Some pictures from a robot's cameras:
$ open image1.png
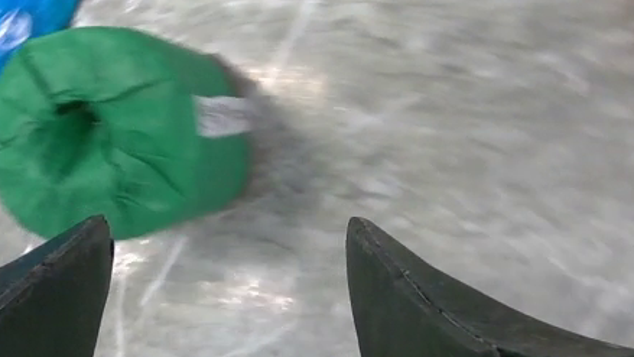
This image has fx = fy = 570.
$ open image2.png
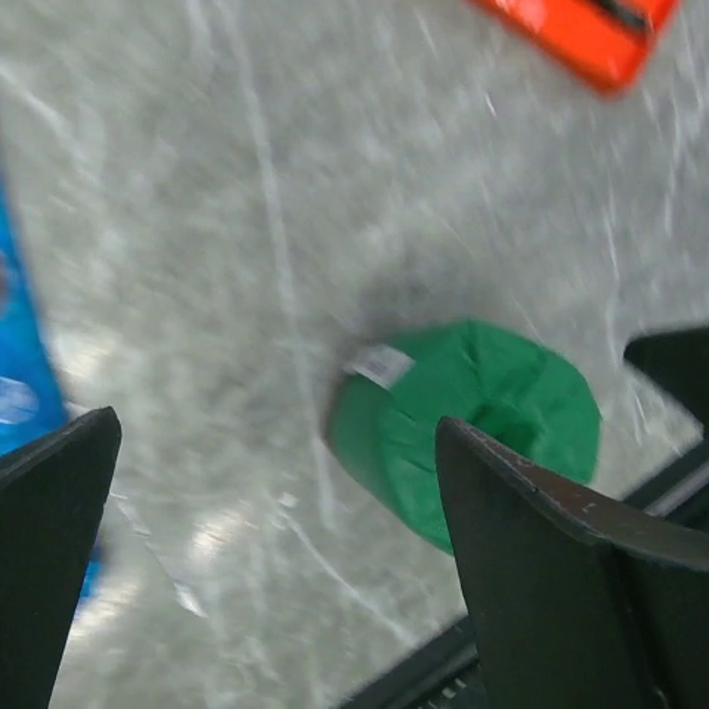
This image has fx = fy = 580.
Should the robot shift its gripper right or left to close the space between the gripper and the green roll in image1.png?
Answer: Left
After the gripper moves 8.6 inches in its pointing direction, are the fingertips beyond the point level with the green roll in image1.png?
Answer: Yes
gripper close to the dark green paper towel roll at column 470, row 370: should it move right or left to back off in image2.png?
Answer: Left
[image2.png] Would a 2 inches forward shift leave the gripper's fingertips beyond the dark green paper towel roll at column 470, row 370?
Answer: No
